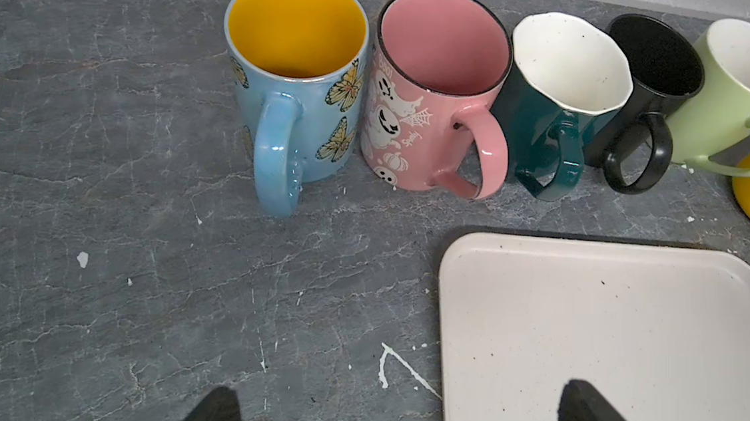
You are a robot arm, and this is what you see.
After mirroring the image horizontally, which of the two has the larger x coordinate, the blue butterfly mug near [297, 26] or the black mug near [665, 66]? The blue butterfly mug.
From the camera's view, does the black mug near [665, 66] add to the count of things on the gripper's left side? No.
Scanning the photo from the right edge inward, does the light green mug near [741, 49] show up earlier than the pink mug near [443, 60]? Yes.
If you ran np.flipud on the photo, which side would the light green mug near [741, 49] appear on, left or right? Right.
